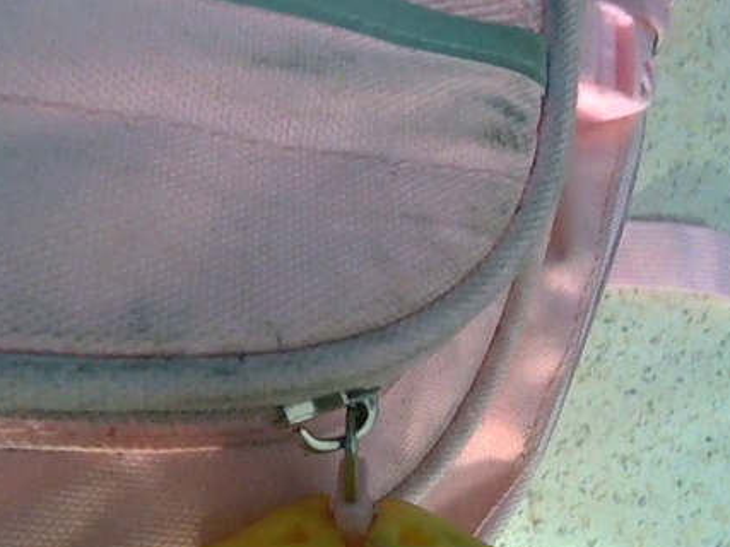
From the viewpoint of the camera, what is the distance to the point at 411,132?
8.9 cm

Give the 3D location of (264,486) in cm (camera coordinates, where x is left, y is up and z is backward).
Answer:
(1.3, -2.8, -8.7)

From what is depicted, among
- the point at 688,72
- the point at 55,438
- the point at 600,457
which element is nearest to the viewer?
the point at 55,438

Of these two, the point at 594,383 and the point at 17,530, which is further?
the point at 594,383

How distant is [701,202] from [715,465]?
0.10 meters

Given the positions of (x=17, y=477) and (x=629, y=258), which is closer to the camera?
(x=17, y=477)

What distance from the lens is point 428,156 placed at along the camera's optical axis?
9.0cm

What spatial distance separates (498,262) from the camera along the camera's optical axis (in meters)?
0.09

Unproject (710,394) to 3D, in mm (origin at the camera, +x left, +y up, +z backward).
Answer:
(-129, -45, -250)

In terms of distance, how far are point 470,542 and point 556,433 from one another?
0.523ft

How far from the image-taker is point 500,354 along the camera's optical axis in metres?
0.11

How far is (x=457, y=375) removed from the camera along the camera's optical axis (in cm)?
10.3

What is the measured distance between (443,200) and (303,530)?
4.6 cm

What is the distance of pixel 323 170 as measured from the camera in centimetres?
8.7

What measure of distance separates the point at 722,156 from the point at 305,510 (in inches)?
9.93

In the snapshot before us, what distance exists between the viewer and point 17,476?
0.07 meters

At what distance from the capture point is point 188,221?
79 millimetres
